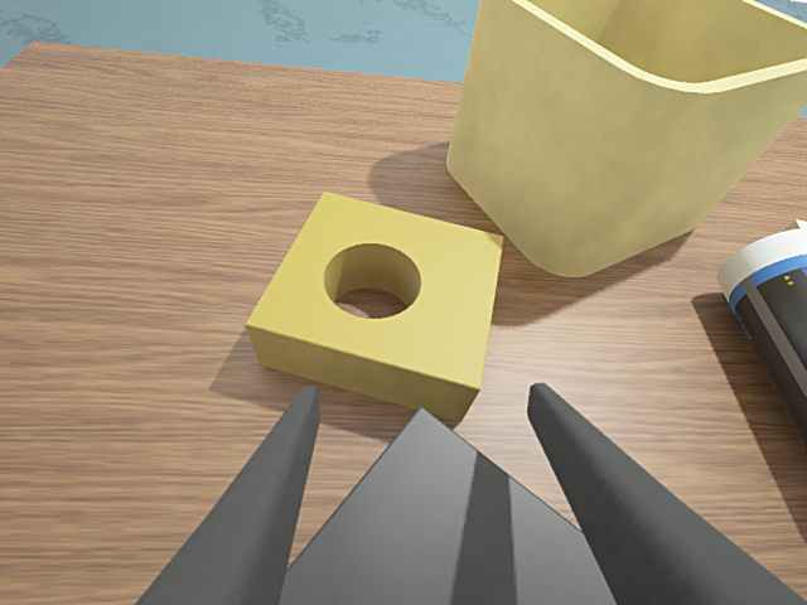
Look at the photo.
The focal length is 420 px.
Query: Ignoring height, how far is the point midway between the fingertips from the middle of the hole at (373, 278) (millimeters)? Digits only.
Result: 68
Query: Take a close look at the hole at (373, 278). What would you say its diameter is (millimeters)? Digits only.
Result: 42
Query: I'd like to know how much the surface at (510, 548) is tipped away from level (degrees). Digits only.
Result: 0
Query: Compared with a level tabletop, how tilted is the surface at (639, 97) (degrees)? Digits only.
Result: 90
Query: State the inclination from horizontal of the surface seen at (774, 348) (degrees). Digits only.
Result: 84
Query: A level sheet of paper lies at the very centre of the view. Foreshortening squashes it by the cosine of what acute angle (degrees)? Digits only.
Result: 37
